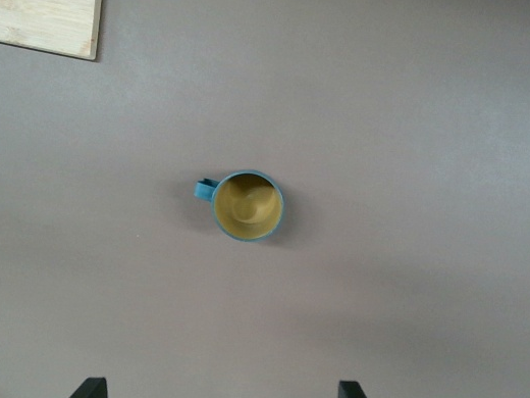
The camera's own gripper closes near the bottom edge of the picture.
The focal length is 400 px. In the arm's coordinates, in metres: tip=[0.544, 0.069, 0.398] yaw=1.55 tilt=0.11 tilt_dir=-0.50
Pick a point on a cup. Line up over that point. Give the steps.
Cup: pixel (246, 200)
Going straight down, the gripper lands at: (254, 236)
Error right in the image ≈ -0.013 m
Error up in the image ≈ 0.040 m
Image right, in the arm's axes = (cos(yaw), sin(yaw)) = (cos(1.55), sin(1.55)) = (0.021, 1.000)
Image up, in the arm's axes = (-sin(yaw), cos(yaw)) = (-1.000, 0.021)
Move = error right · image right + error up · image up = -0.013 · (0.021, 1.000) + 0.040 · (-1.000, 0.021) = (-0.040, -0.012) m
Goal = tip + move = (0.544, 0.069) + (-0.040, -0.012) = (0.504, 0.057) m
Distance to move = √((-0.040)² + (-0.012)²) = 0.042 m
Lined up to begin with (within 0.02 m)? 0.042 ≥ 0.02, so no
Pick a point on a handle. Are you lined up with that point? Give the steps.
Handle: pixel (205, 187)
Going straight down, the gripper lands at: (254, 236)
Error right in the image ≈ -0.055 m
Error up in the image ≈ 0.064 m
Image right, in the arm's axes = (cos(yaw), sin(yaw)) = (cos(1.55), sin(1.55)) = (0.021, 1.000)
Image up, in the arm's axes = (-sin(yaw), cos(yaw)) = (-1.000, 0.021)
Move = error right · image right + error up · image up = -0.055 · (0.021, 1.000) + 0.064 · (-1.000, 0.021) = (-0.065, -0.054) m
Goal = tip + move = (0.544, 0.069) + (-0.065, -0.054) = (0.479, 0.015) m
Distance to move = √((-0.065)² + (-0.054)²) = 0.085 m
Lined up (within 0.02 m)? 0.085 ≥ 0.02, so no
